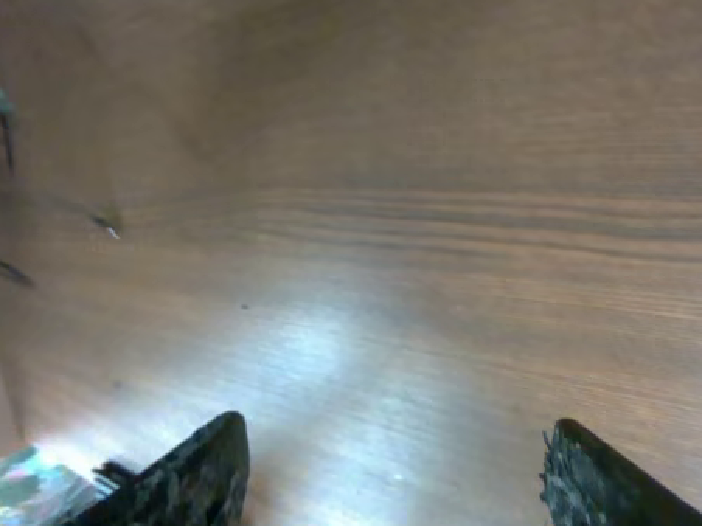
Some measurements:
The distance between the lens and the spot at pixel column 61, row 456 is 86 cm.
The distance between the lens and the spot at pixel column 87, row 337 is 67 cm.
The distance between the lens and the spot at pixel column 225, row 55 is 39 cm.
The distance between the lens and the spot at pixel column 333, row 487 is 42 cm.
The distance between the lens and the spot at pixel column 663, row 281 is 22 cm.
The distance between the lens and the spot at pixel column 123, row 314 is 59 cm.
